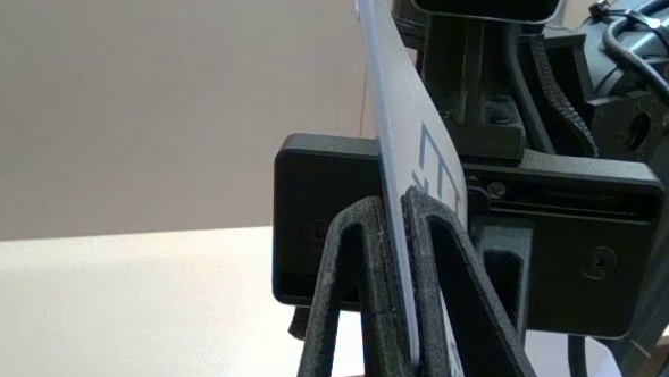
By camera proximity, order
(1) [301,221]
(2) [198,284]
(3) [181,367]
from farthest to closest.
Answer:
(2) [198,284] → (3) [181,367] → (1) [301,221]

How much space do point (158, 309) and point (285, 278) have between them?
0.875 metres

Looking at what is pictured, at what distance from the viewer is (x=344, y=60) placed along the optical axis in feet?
4.175

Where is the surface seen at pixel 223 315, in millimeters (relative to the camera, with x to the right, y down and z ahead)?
(-161, 182, 1050)

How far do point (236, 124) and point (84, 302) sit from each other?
1.277 feet

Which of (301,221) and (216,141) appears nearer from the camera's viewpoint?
(301,221)

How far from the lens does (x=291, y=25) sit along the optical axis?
1220 millimetres

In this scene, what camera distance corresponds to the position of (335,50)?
1262 millimetres

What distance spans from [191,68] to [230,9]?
0.359 feet

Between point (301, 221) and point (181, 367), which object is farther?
point (181, 367)

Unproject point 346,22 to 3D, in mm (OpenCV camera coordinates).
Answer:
(18, -271, 1248)

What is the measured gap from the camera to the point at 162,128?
1.206 metres

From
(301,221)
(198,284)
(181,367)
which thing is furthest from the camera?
(198,284)

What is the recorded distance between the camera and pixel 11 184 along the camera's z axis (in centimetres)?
115.7

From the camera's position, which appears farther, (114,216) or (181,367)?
(114,216)

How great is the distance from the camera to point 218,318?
1.041 metres

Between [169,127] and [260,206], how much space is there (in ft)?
0.707

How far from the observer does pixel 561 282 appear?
20.9cm

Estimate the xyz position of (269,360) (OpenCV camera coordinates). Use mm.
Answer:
(-87, 227, 960)

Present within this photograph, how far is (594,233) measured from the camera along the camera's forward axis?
0.205 meters

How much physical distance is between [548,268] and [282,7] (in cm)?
105.2

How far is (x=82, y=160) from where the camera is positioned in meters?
1.180

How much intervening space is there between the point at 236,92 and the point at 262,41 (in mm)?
92
